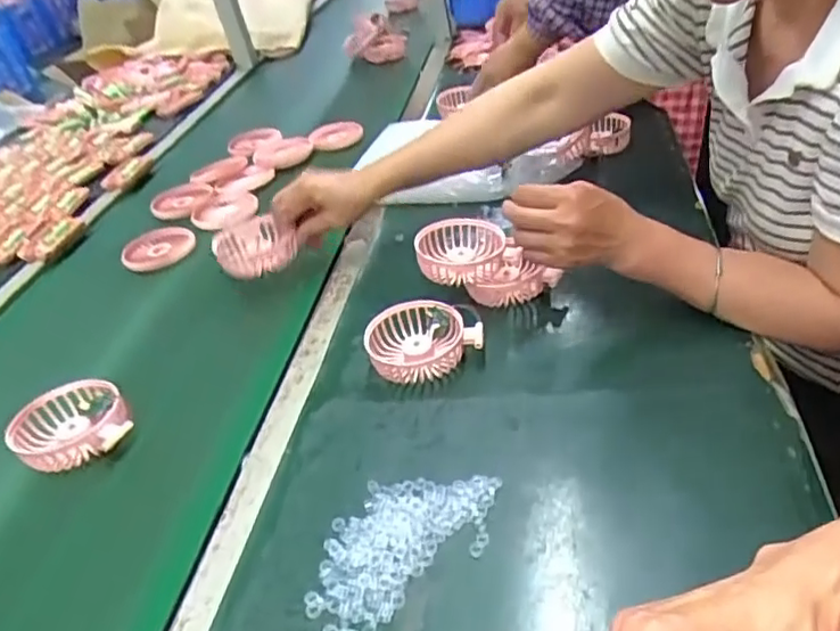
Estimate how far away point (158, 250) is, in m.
0.853
